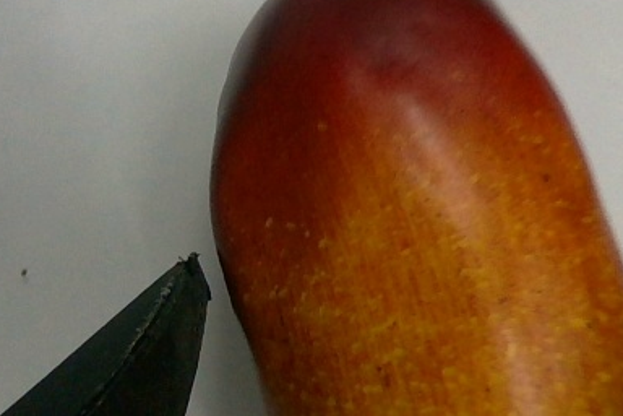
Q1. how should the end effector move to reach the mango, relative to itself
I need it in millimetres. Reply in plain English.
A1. Reaching the mango means the fingers travel 6 millimetres left, 16 millimetres up and 14 millimetres back.

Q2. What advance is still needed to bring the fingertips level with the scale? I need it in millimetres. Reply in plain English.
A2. Measured along the approach axis, the fingertips are short of the scale by 82 millimetres.

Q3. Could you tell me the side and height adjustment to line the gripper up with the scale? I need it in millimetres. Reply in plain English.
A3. To aim the arm at the scale, jog it 99 millimetres left and 6 millimetres up.

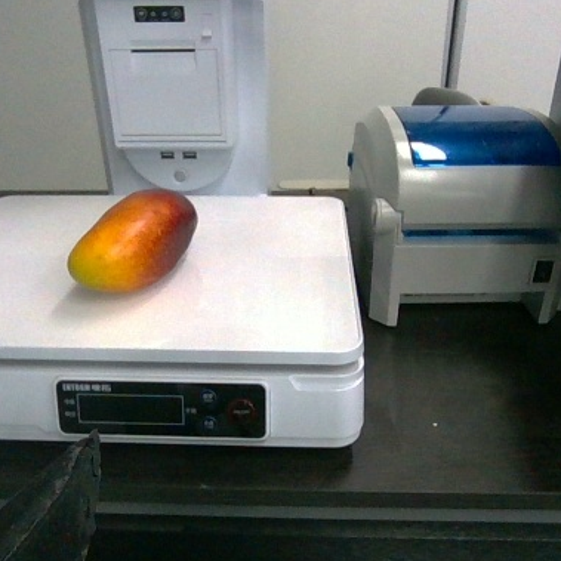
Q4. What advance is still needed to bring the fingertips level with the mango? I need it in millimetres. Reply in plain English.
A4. Measured along the approach axis, the fingertips are short of the mango by 297 millimetres.

